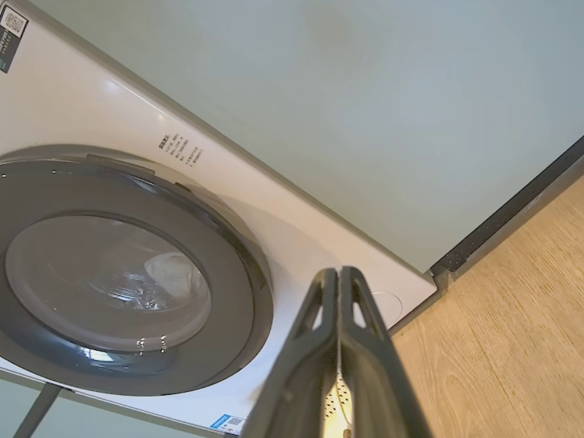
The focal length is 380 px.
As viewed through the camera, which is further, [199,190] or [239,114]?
[199,190]

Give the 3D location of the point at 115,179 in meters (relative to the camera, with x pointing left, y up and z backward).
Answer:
(0.203, 0.045, -0.465)

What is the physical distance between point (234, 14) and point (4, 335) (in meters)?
0.62

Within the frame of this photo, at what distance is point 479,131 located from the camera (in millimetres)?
493

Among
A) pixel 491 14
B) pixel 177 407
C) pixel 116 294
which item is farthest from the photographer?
pixel 177 407

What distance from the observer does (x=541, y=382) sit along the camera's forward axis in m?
0.46

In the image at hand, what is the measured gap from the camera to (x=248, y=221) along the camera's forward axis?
0.56 metres

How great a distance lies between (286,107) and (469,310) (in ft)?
1.48

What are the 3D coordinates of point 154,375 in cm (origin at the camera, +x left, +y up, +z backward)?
(24.7, -28.5, -70.9)

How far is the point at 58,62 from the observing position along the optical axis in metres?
0.43

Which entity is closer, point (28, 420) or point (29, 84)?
point (29, 84)

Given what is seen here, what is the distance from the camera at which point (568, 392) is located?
0.43 meters

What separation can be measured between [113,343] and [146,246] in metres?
0.25

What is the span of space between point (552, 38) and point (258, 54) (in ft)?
1.18

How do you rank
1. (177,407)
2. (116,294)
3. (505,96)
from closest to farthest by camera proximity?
(505,96) → (116,294) → (177,407)

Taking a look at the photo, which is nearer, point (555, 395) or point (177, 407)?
point (555, 395)

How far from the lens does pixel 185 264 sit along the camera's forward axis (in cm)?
61.1

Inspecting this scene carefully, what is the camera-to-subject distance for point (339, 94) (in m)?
0.46

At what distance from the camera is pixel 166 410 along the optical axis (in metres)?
0.81

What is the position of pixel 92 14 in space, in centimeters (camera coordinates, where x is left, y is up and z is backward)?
(20.1, 20.8, -41.0)

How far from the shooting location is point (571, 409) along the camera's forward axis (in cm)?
41.5

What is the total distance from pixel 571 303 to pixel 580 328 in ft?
0.13

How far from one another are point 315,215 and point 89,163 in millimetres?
287
